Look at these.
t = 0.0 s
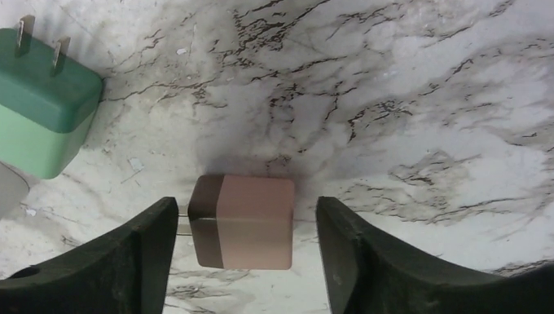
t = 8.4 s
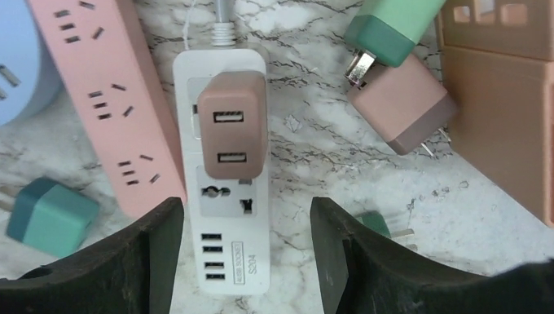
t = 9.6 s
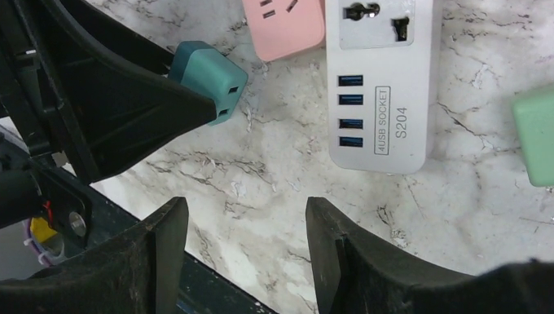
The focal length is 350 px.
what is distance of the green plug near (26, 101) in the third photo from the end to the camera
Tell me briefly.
Estimated at 119 millimeters.
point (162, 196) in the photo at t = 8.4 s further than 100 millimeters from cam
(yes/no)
Yes
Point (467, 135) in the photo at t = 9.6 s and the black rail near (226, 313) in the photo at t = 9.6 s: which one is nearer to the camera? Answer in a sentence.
Pretty sure it's point (467, 135) in the photo at t = 9.6 s.
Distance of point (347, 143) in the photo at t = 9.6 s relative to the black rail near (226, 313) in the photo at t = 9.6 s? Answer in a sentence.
My estimate is 215 millimeters.
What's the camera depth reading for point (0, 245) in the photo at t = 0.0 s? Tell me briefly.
Around 216 millimeters.
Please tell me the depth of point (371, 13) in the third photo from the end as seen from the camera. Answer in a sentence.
Point (371, 13) in the third photo from the end sits about 120 millimeters away.
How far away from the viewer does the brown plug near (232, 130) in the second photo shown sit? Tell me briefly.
Roughly 145 millimeters.
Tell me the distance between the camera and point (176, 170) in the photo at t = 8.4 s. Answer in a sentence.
The depth is 205 millimeters.
